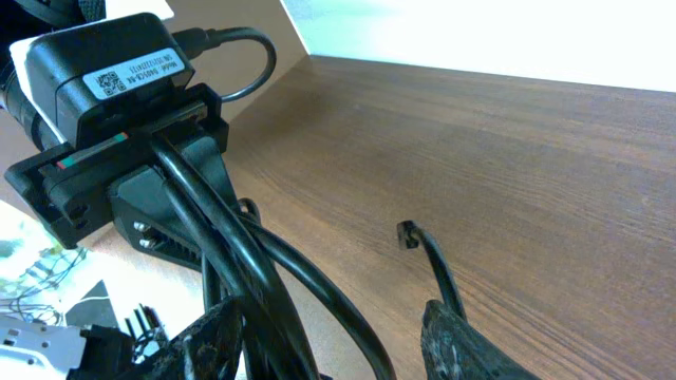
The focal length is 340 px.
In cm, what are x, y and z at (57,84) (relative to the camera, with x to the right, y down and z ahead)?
(-8.2, -3.1, 10.1)

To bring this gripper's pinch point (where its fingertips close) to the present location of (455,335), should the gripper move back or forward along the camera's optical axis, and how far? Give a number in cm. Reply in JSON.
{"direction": "back", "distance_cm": 2.3}

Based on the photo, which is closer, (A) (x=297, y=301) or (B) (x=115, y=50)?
(B) (x=115, y=50)

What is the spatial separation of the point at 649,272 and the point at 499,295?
0.146 m

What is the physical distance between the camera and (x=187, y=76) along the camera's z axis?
12.8cm

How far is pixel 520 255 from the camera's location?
41.6 cm

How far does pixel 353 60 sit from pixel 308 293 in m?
0.662

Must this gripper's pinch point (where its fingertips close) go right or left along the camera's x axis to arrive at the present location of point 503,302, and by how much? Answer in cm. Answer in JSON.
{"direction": "right", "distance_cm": 19.3}

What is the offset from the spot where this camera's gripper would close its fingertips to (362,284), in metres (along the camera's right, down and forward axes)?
(0.039, 0.097, 0.384)

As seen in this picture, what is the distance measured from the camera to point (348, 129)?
2.403 feet

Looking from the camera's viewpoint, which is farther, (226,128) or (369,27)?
(369,27)

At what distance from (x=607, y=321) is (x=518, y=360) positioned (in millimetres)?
96

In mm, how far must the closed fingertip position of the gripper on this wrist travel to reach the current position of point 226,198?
95

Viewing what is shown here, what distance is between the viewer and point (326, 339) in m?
0.449

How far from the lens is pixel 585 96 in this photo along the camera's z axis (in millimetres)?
530

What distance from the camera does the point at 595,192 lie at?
1.407ft

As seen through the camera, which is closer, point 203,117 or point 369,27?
point 203,117

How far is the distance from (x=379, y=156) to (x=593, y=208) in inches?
13.00

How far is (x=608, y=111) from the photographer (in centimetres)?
49.6

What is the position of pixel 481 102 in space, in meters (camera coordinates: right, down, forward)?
(0.264, -0.157, 0.618)

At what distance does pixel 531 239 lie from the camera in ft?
1.390

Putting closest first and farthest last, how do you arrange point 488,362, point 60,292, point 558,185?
point 488,362 < point 558,185 < point 60,292

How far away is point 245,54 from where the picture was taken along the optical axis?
94.1 centimetres

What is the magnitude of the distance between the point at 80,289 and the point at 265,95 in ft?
6.592

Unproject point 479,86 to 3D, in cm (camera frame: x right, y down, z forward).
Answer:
(27.3, -19.7, 64.9)

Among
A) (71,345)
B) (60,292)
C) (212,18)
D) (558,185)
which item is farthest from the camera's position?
(60,292)

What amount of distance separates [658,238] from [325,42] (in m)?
0.844
